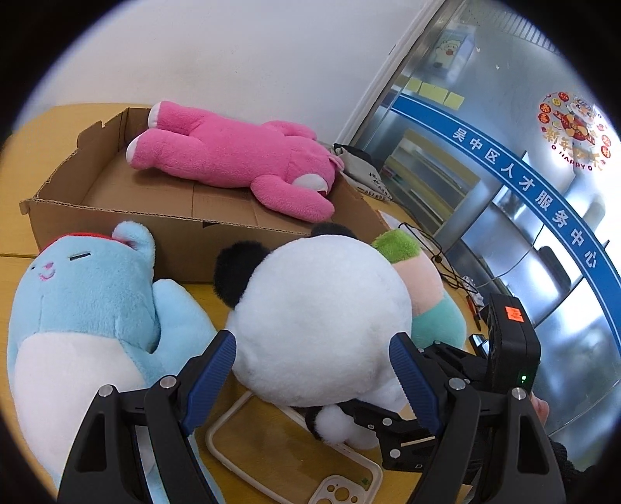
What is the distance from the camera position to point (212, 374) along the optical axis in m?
0.084

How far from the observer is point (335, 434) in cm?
14.2

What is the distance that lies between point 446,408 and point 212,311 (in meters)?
0.203

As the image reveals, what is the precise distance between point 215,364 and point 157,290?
79 millimetres

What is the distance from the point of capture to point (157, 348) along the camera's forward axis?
108 millimetres

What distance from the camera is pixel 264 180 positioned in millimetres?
337

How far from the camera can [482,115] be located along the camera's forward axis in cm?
54.0

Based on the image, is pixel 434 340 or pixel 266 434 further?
pixel 434 340

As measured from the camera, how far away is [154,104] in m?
0.554

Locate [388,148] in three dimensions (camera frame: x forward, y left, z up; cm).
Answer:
(91.5, -33.6, 52.6)

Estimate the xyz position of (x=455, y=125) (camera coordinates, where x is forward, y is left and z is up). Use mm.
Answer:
(635, -525, 518)

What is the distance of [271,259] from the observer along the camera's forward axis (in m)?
0.153

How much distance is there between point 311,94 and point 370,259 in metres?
0.930

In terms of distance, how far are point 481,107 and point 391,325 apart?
91.2 cm

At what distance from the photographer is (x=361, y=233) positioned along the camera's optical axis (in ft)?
1.263

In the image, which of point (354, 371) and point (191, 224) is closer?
point (354, 371)

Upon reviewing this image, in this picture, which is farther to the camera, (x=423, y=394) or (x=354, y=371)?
(x=354, y=371)
